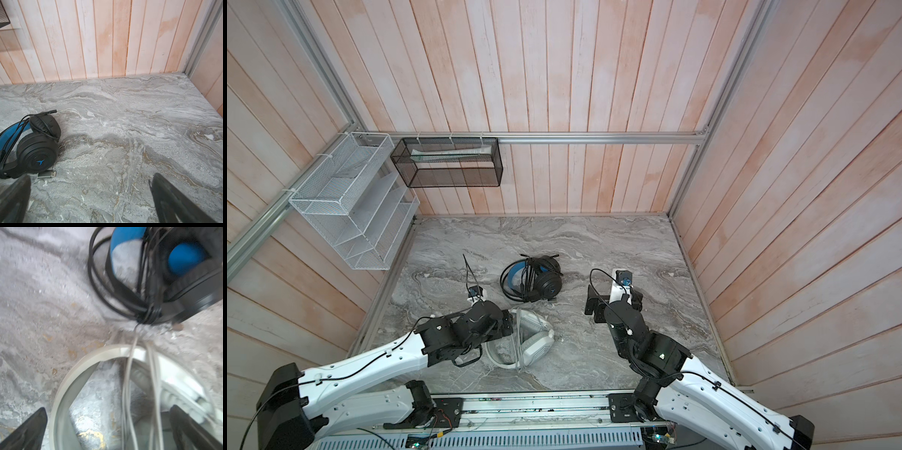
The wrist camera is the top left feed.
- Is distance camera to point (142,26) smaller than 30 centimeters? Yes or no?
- no
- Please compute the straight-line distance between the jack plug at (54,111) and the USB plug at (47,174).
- 15.8 centimeters
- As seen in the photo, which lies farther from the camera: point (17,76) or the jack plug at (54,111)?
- point (17,76)
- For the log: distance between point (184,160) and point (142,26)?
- 46.9 centimeters
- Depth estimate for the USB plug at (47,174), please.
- 31.2 centimeters
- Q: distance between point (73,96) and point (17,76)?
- 36.3 centimeters
